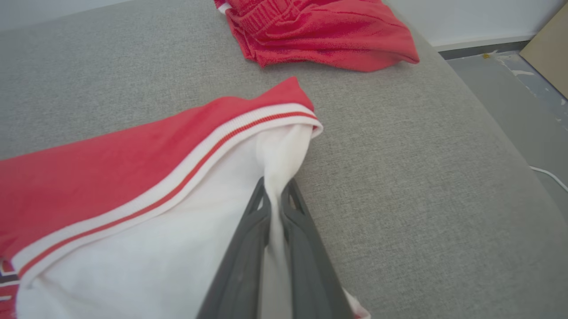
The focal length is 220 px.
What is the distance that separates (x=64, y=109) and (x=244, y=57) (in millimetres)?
155

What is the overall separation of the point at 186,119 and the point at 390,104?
159 mm

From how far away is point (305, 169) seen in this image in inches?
5.91

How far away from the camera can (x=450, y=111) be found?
0.569ft

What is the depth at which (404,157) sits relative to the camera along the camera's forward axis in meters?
0.156

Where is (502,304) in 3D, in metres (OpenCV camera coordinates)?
(0.117, 0.069, 0.110)

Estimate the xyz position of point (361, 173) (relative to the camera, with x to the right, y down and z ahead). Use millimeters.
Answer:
(53, -2, 150)

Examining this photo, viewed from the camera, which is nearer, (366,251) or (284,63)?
(366,251)

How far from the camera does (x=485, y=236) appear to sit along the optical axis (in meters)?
0.128

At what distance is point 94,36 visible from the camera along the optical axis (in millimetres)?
222

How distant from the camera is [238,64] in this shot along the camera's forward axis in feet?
0.631

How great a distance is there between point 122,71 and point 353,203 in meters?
0.224

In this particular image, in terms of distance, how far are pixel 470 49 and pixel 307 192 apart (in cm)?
88.1

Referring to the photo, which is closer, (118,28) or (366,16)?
(366,16)

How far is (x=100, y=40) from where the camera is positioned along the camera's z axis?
216 mm

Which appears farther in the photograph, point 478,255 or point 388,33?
point 388,33

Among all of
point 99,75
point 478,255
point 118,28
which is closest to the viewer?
point 478,255

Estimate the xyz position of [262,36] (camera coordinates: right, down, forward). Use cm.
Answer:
(-1.8, -11.2, 17.2)

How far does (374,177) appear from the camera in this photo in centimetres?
14.9

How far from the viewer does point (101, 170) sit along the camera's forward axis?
141 mm

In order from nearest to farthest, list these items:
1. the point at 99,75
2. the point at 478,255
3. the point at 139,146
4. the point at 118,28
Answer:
the point at 478,255, the point at 139,146, the point at 99,75, the point at 118,28

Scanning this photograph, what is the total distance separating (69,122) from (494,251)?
307 millimetres
